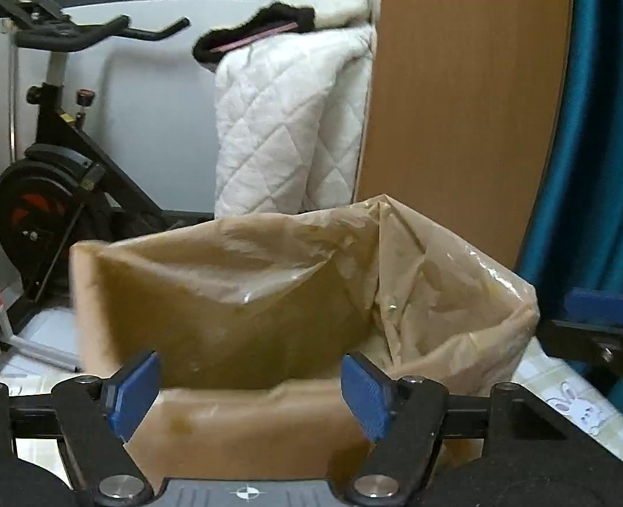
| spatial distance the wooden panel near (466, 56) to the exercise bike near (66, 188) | 100.3 centimeters. |
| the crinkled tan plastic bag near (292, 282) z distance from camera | 39.1 centimeters. |
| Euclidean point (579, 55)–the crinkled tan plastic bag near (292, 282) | 56.4 centimeters. |
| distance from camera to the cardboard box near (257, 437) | 17.7 centimeters. |
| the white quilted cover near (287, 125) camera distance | 74.8 centimeters. |
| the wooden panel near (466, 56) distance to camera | 56.0 centimeters. |
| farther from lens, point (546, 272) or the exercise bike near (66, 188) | The exercise bike near (66, 188). |
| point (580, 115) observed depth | 55.0 centimeters. |
